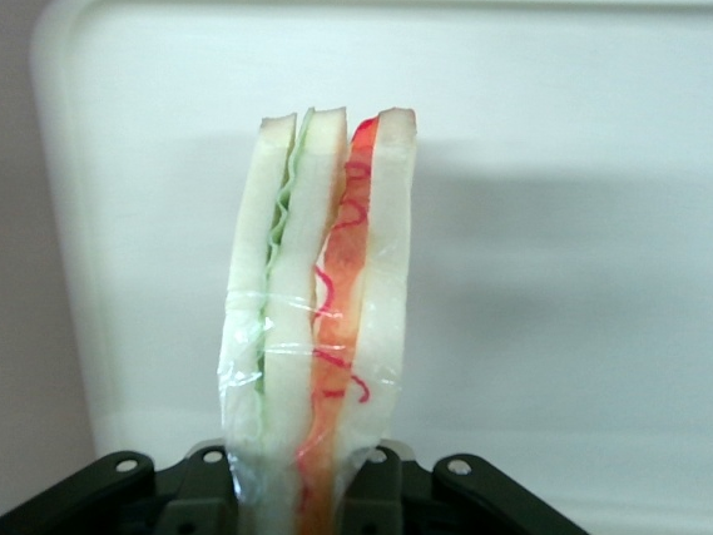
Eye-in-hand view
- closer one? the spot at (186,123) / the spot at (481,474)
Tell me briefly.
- That would be the spot at (481,474).
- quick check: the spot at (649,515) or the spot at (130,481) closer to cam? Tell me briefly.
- The spot at (130,481) is nearer the lens.
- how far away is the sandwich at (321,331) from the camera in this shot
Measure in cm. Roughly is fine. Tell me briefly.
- It's roughly 11 centimeters from the lens.
